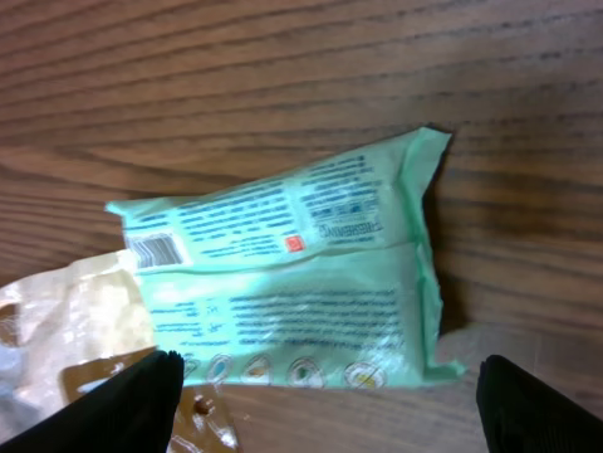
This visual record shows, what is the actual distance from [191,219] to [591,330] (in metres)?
0.13

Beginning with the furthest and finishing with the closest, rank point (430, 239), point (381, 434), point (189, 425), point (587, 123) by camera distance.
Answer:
1. point (189, 425)
2. point (381, 434)
3. point (430, 239)
4. point (587, 123)

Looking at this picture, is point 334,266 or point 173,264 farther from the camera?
point 173,264

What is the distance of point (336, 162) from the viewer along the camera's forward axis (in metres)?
0.12

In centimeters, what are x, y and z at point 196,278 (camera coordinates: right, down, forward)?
(-3.7, 1.8, 14.7)

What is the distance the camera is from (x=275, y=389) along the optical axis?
173mm

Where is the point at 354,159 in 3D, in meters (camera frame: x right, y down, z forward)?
(0.016, -0.019, 0.117)

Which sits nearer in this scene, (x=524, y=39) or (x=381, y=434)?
(x=524, y=39)

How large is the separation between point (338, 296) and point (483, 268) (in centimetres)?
4.8

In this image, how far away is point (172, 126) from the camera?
0.16 metres

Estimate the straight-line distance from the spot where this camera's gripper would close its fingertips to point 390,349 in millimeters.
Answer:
31

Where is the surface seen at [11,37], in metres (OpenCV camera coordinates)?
(-0.123, -0.080, 0.181)

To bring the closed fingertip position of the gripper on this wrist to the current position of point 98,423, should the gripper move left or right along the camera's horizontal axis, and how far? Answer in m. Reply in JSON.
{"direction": "left", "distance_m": 0.039}

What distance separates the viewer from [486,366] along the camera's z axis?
0.289 ft

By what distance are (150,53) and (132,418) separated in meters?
0.13

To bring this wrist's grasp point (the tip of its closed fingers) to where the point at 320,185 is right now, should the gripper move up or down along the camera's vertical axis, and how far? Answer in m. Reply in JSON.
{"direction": "up", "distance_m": 0.046}

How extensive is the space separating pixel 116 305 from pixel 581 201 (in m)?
0.18

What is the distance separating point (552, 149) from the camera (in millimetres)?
111

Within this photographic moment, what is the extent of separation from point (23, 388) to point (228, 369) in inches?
5.23

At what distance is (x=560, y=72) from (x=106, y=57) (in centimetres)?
16.0

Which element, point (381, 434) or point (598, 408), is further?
point (381, 434)

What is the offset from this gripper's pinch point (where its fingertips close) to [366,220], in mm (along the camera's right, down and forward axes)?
(12, -36, 21)

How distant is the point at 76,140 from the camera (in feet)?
0.59

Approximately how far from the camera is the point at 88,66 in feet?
0.55

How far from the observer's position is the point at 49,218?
200 mm

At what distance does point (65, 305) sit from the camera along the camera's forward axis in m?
0.19

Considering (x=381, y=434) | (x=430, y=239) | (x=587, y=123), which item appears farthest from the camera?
(x=381, y=434)
